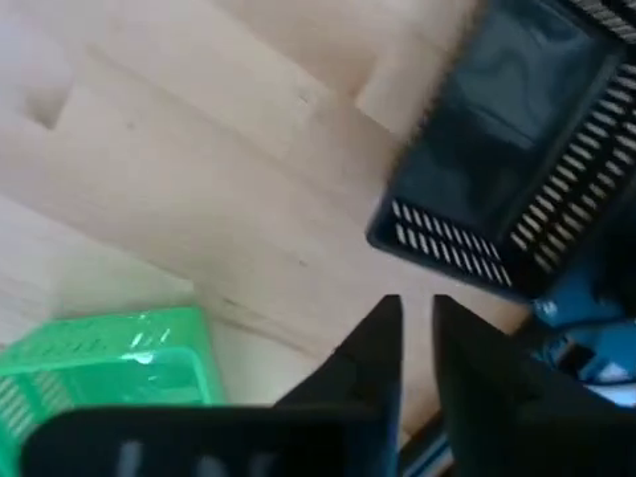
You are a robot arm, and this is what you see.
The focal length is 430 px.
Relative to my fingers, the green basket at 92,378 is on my left.
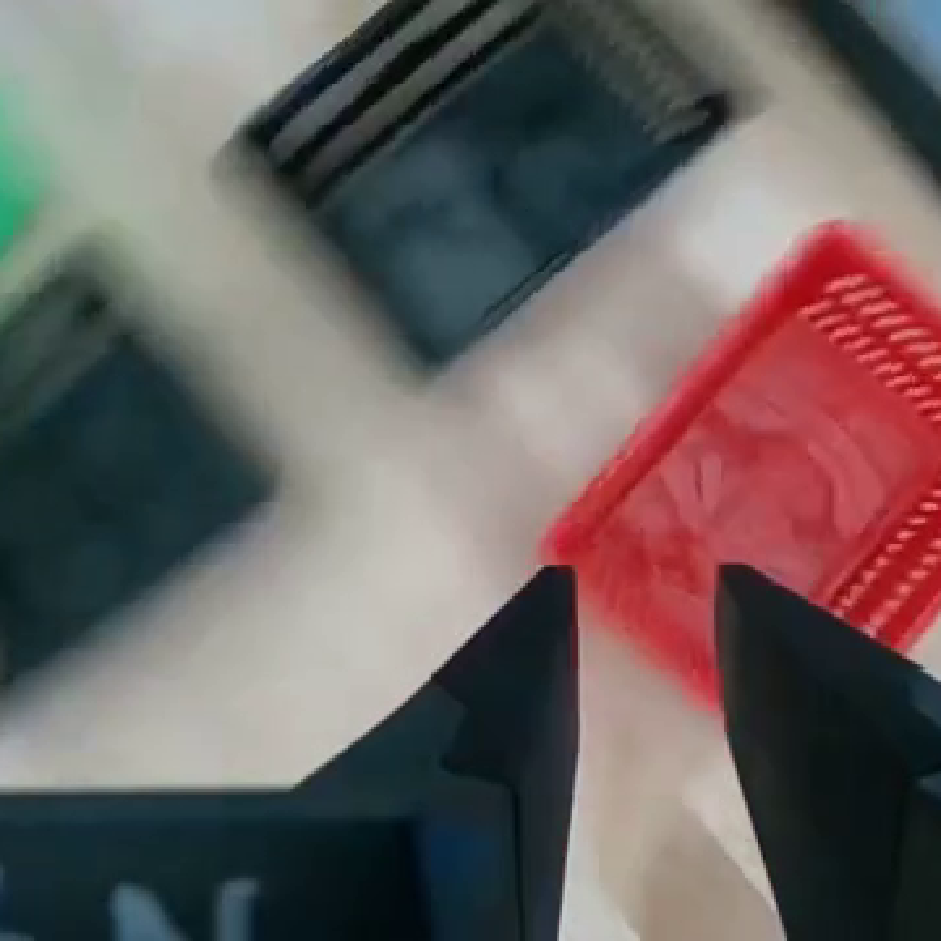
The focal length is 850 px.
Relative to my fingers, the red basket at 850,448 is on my right.
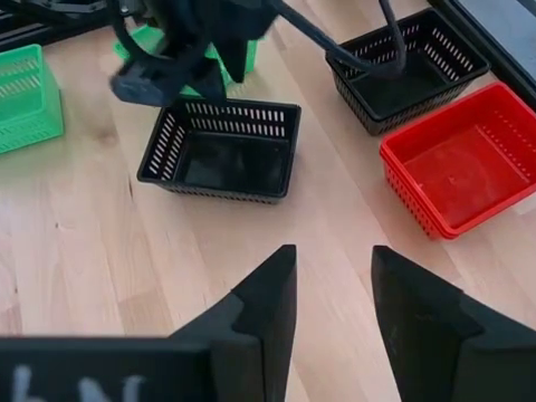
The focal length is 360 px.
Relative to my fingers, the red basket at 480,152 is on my right.
